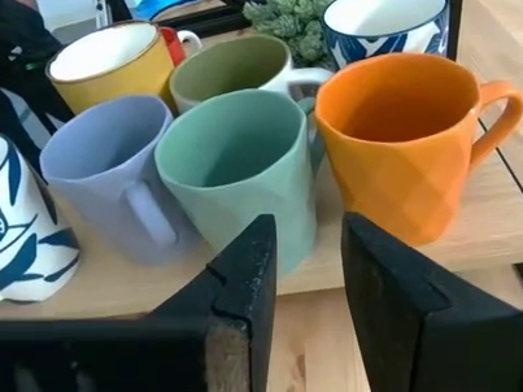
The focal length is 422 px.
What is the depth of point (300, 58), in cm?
39.6
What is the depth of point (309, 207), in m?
0.255
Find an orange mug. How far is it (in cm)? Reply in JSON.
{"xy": [405, 146], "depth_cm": 20.1}
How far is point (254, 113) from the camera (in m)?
0.271
